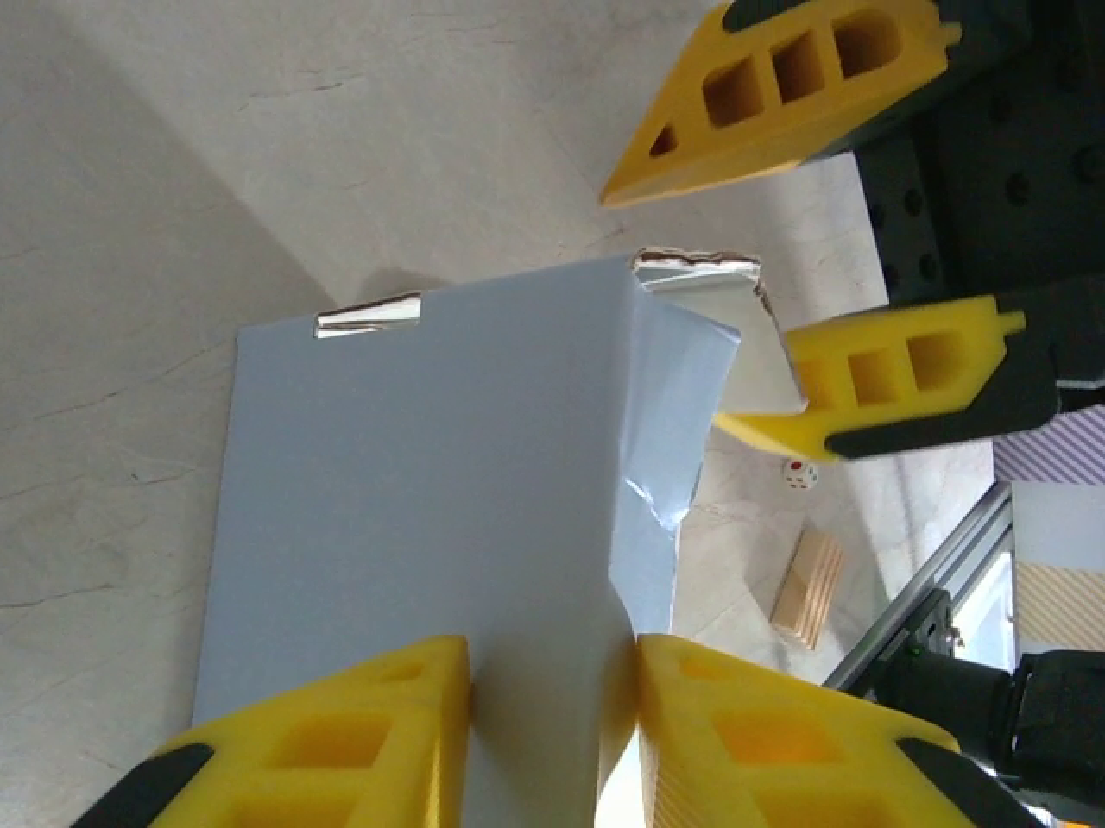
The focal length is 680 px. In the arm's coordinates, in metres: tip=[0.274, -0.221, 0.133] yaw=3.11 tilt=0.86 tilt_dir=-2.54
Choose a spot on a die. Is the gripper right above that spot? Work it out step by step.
Die: pixel (796, 473)
Where the gripper would land: (548, 672)
Offset right in the image ≈ 0.288 m
Offset up in the image ≈ 0.006 m
Image right, in the arm's axes = (cos(yaw), sin(yaw)) = (cos(3.11), sin(3.11)) = (-1.000, 0.032)
Image up, in the arm's axes = (-sin(yaw), cos(yaw)) = (-0.032, -1.000)
Move = offset right × image right + offset up × image up = 0.288 × (-1.000, 0.032) + 0.006 × (-0.032, -1.000) = (-0.288, 0.003) m
New position = tip + move = (0.274, -0.221) + (-0.288, 0.003) = (-0.014, -0.218) m
Length of the move = √((-0.288)² + 0.003²) = 0.288 m
Lined up (within 0.02 m)? 0.288 ≥ 0.02, so no
